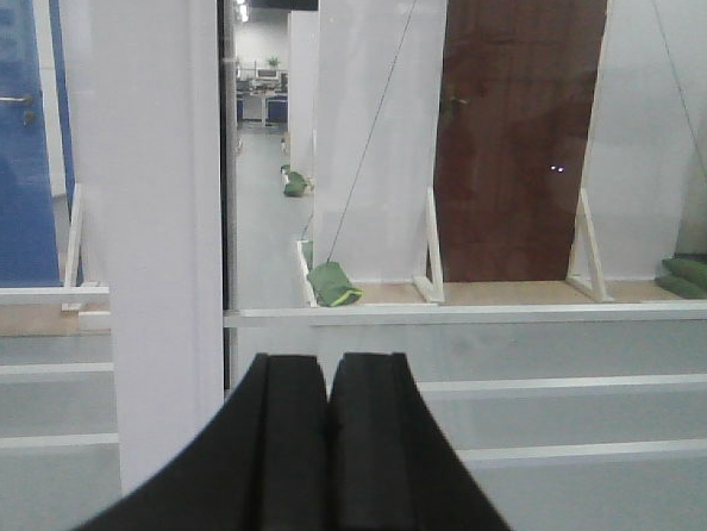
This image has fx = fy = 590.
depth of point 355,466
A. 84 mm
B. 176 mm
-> A
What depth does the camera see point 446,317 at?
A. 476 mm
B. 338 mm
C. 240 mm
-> A
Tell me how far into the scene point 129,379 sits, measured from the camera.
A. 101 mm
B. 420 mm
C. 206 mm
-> B
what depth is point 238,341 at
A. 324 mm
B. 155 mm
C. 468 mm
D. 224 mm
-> C
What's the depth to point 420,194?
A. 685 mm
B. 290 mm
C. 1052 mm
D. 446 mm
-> D
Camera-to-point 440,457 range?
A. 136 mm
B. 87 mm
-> B
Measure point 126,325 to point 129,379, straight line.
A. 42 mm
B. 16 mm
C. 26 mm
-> A
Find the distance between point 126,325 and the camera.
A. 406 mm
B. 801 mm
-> A
